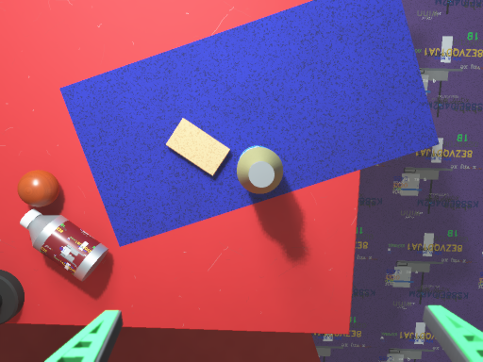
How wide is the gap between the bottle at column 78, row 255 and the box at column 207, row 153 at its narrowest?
7.3 inches.
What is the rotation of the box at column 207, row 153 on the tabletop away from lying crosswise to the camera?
34°.
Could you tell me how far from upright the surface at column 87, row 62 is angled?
90°.
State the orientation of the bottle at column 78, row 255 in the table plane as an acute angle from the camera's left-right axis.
37°.
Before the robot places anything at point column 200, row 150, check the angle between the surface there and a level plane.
0°.
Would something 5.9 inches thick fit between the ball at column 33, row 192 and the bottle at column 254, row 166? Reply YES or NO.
YES.
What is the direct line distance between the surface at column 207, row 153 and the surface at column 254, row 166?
6.2 inches.
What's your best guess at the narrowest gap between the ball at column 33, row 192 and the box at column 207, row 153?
6.9 inches.
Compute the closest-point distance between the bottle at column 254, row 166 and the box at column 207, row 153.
0.7 inches.
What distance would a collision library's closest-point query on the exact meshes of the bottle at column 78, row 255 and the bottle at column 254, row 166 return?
9.4 inches.
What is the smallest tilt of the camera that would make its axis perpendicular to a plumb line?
83°.
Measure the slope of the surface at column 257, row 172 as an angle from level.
0°.
